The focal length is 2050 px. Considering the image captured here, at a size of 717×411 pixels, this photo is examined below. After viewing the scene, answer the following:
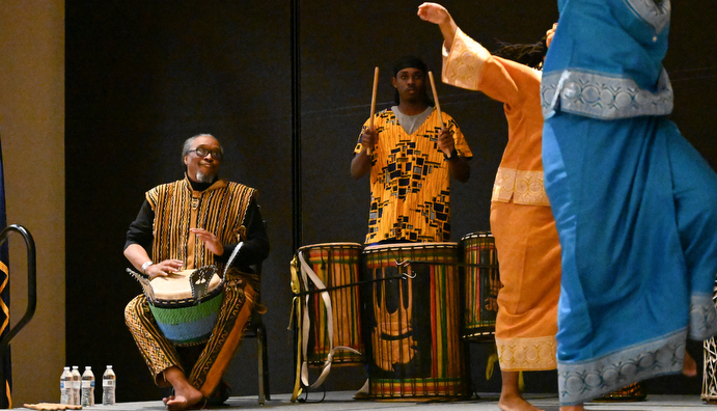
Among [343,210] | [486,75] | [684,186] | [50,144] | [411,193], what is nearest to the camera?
[684,186]

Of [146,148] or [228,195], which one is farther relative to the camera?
[146,148]

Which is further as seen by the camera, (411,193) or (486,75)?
(411,193)

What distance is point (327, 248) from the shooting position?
9.71 metres

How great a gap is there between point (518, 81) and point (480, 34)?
429cm

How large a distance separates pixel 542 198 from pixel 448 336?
226cm

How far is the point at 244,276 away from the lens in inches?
370

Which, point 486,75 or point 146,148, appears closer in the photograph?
point 486,75

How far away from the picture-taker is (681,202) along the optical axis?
4.75 metres

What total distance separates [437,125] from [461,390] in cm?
130

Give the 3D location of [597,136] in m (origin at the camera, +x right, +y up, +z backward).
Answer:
(0.56, 0.16, -4.85)

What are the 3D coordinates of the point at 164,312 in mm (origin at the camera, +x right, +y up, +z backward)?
(-819, -454, -8660)

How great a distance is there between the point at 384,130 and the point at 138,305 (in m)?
1.58

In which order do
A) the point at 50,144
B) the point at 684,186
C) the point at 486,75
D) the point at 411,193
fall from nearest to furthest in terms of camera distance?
the point at 684,186, the point at 486,75, the point at 411,193, the point at 50,144

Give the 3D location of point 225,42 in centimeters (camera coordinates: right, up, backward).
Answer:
(-91, 111, -1399)

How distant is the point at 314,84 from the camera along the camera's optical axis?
12993mm

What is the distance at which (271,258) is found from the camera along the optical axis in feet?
43.5

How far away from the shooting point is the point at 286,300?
519 inches

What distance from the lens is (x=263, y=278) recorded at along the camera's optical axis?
13.4 m

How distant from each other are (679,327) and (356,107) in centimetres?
801

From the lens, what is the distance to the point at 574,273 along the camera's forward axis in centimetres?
469

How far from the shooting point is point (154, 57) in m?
14.7

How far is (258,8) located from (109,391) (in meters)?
3.02
